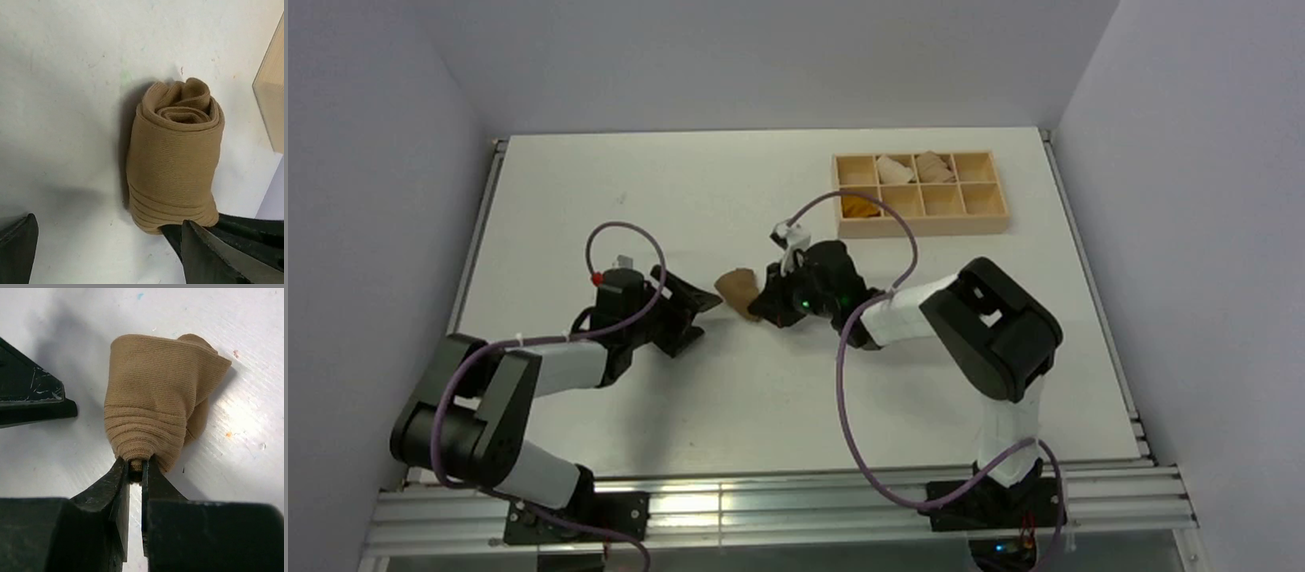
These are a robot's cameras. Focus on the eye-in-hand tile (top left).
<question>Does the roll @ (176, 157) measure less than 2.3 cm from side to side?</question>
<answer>Nope.</answer>
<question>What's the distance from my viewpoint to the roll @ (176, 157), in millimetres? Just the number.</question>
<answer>164</answer>
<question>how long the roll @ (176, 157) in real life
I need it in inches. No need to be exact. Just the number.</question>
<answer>3</answer>
